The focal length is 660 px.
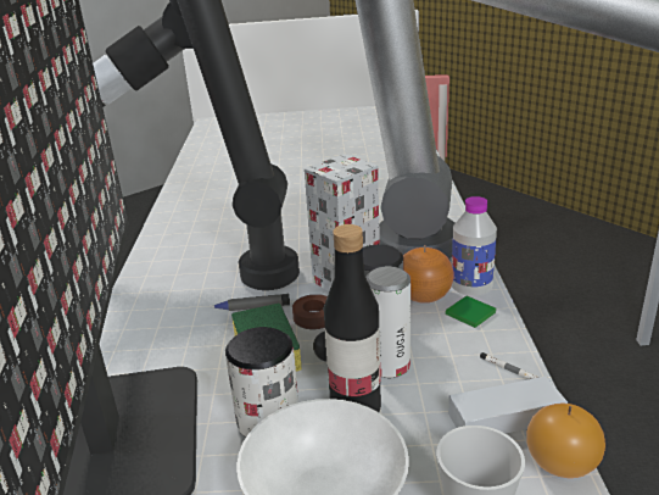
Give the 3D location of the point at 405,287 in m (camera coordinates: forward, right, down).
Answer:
(0.758, 0.086, 0.046)

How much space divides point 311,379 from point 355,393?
10.5cm

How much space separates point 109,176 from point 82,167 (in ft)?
0.453

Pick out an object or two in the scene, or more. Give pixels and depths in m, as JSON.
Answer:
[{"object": "block", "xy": [503, 405], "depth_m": 0.725}, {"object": "can", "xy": [261, 374], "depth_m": 0.682}, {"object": "bottle", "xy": [352, 324], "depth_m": 0.687}]

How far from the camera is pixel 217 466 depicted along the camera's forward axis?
2.308 feet

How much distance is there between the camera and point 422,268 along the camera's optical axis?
0.918 meters

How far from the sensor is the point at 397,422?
750 millimetres

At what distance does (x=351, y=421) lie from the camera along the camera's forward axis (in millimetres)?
705

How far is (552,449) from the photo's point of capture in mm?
641

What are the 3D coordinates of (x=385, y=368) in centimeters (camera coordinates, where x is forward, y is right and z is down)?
(80.6, 6.8, 14.9)

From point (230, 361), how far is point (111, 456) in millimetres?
173

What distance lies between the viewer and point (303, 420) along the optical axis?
70.9cm

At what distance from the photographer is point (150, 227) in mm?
1236

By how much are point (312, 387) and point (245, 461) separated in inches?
6.96

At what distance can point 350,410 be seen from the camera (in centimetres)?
70.5
